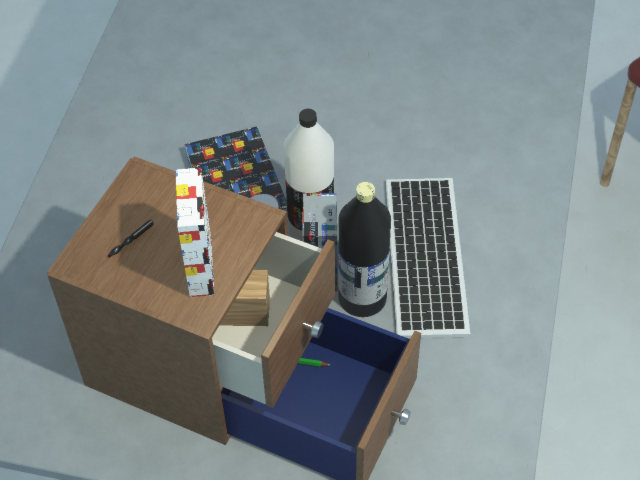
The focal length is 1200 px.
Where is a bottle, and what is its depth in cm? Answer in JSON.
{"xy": [306, 167], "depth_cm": 208.0}
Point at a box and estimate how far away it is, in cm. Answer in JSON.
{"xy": [194, 232], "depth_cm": 166.5}
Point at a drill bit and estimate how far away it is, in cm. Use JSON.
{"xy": [132, 237], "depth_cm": 184.9}
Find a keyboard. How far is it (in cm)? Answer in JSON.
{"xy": [426, 259], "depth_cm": 221.9}
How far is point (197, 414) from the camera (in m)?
1.97
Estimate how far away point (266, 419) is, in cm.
190.4
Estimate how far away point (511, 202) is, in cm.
231.5
